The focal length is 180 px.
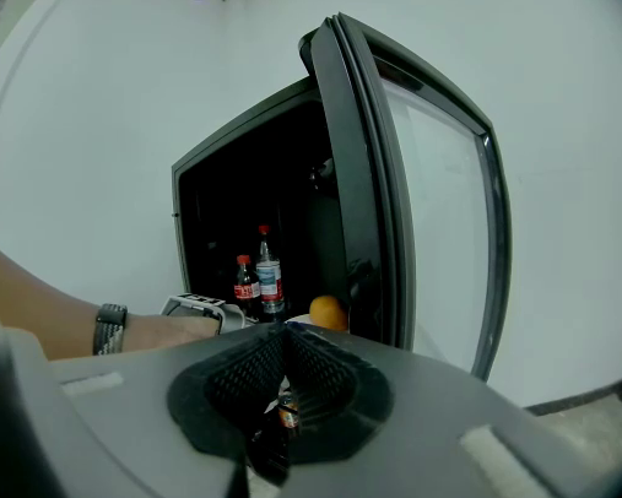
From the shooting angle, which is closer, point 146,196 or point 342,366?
point 342,366

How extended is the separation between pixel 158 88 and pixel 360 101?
2.778 feet

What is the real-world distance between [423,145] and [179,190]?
0.401 m

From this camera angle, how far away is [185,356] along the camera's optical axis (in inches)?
2.46

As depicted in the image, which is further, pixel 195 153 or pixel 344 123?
pixel 195 153

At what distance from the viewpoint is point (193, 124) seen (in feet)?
1.840

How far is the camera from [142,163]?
1.377ft

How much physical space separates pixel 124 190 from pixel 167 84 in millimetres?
483

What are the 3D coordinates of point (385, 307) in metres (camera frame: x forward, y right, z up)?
(0.109, 0.046, -0.036)

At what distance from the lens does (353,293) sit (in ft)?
0.420

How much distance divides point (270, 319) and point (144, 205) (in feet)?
1.715

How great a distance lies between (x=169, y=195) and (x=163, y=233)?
135 millimetres

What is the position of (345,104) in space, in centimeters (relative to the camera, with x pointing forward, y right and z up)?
(10.3, 2.5, 9.5)

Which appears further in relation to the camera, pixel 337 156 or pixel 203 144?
pixel 203 144

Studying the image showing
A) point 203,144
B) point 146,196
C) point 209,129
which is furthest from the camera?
point 209,129

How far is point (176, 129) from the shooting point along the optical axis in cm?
50.3

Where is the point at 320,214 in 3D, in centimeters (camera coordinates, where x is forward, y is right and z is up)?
(48.1, 2.7, 9.2)

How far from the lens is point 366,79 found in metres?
0.089

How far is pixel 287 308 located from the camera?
530 millimetres

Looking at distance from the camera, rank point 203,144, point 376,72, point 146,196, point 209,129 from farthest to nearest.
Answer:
point 209,129, point 146,196, point 203,144, point 376,72

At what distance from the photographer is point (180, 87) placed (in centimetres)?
48.7

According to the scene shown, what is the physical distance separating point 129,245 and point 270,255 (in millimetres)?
438

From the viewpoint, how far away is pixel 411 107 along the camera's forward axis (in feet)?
0.481
